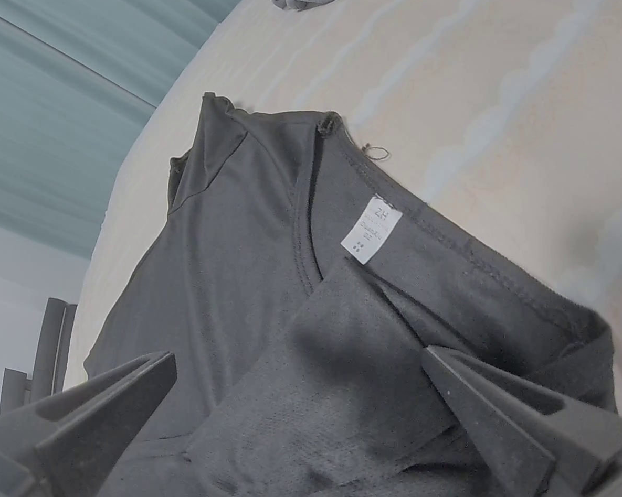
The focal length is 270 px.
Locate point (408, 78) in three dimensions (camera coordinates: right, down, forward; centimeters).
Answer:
(6.4, -10.6, 14.9)

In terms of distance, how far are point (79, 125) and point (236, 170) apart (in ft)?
5.362

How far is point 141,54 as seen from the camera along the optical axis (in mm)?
998

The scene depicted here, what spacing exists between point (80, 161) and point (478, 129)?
1981 millimetres

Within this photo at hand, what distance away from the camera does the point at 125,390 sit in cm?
6.2

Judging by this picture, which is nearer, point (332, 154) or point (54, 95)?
point (332, 154)

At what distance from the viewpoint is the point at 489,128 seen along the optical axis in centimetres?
10.9

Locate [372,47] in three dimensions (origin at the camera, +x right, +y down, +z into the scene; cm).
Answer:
(5.2, -15.7, 17.9)

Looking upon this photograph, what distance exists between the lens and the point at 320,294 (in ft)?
0.447

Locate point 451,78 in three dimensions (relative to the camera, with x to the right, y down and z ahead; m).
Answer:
(0.083, -0.095, 0.128)

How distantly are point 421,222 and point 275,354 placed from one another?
0.095m

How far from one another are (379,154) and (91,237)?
2443 mm

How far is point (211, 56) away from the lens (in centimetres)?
62.0

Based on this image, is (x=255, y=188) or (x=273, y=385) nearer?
(x=273, y=385)

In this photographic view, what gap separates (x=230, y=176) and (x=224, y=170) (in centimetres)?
2.1

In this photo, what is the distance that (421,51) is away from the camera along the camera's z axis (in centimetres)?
14.8

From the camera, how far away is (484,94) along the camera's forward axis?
11.4 cm

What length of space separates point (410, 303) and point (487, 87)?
11.7cm

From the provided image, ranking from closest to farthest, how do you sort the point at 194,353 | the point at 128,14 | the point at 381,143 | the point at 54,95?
1. the point at 381,143
2. the point at 194,353
3. the point at 128,14
4. the point at 54,95

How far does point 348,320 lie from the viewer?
0.119 m

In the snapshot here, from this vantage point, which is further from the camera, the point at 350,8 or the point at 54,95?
the point at 54,95

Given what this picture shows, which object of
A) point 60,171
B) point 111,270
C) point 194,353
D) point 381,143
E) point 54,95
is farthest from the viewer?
point 60,171

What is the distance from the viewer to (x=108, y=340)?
380mm
